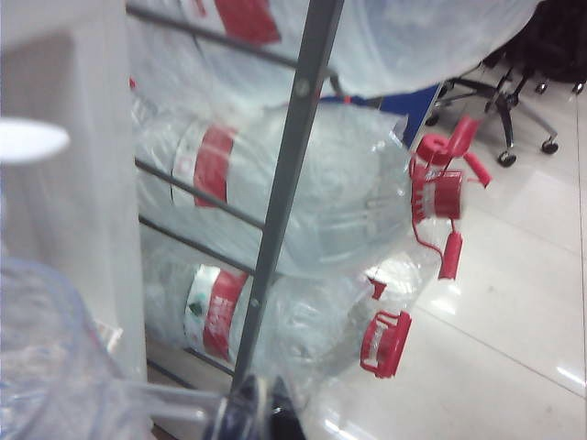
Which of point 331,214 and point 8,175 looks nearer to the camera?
point 8,175

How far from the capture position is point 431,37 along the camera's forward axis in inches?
12.77

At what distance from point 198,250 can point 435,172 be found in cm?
34.1

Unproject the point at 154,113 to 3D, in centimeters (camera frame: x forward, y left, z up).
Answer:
(64.6, 22.7, 16.7)

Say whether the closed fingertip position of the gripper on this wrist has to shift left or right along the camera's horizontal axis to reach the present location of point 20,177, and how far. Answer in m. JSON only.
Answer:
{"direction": "left", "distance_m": 0.135}

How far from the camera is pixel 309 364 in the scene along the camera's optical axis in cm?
67.9

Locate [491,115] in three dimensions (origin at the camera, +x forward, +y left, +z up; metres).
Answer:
(2.058, -0.933, 0.518)

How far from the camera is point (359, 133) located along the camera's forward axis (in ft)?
1.651

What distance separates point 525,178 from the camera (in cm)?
172.2

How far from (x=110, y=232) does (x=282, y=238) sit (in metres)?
0.239

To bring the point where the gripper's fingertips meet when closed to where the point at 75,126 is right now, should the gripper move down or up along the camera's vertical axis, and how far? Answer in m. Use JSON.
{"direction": "up", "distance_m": 0.083}

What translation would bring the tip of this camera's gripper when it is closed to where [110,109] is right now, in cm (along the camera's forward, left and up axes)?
(11.3, 8.6, 9.3)

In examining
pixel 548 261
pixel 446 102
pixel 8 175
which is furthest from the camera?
pixel 446 102

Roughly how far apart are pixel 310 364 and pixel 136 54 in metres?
0.509

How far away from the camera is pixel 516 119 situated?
2.137 meters

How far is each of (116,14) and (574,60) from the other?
1794 mm

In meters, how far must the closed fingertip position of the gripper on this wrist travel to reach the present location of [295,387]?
0.663

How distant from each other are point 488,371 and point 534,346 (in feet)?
0.600

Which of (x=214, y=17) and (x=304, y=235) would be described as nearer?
(x=214, y=17)

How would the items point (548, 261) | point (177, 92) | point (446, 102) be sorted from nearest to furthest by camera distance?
point (177, 92)
point (548, 261)
point (446, 102)

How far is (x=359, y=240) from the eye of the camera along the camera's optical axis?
0.502 metres

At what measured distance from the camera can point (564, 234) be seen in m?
1.492

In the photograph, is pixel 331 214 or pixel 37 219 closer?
pixel 37 219

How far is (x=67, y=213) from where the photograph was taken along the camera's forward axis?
0.778 ft

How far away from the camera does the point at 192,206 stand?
0.555 m

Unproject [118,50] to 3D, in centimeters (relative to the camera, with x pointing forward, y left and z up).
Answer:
(19.8, 8.6, 8.1)

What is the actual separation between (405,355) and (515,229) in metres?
0.736
